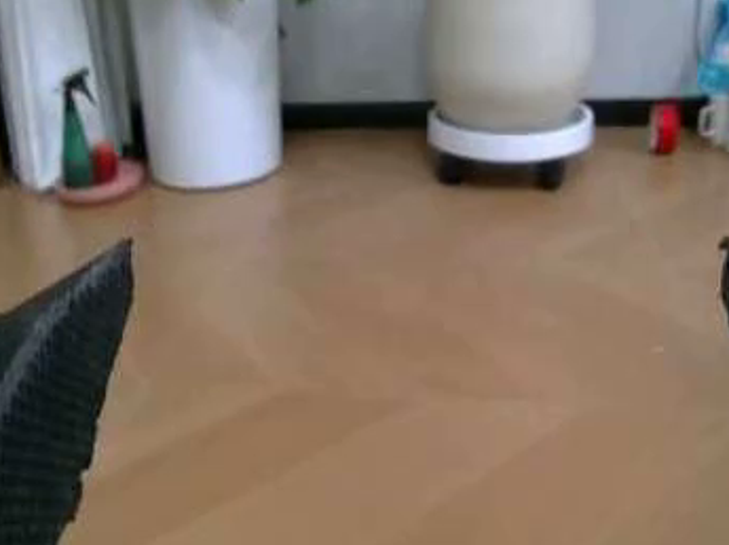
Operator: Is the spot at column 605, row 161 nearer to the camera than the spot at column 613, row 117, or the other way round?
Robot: The spot at column 605, row 161
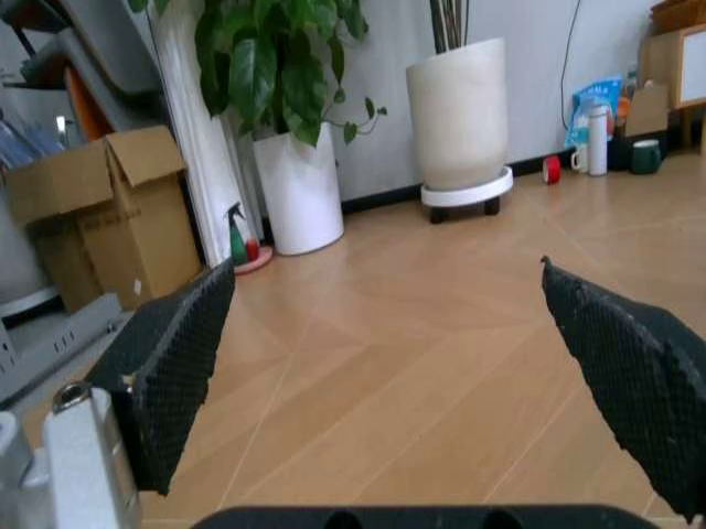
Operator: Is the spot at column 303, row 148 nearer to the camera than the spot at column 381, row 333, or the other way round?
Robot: The spot at column 381, row 333
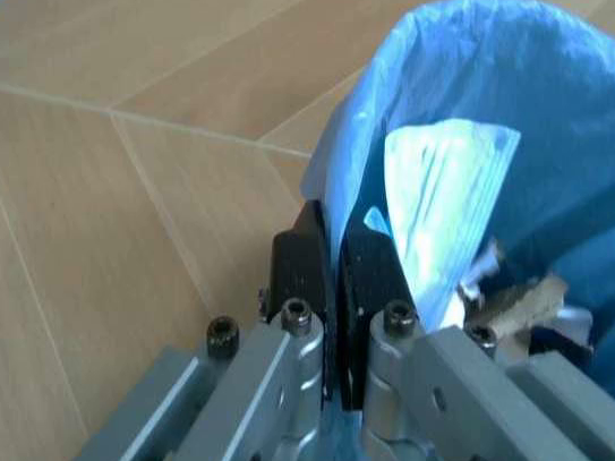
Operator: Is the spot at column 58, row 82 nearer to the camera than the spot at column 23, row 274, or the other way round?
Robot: The spot at column 23, row 274
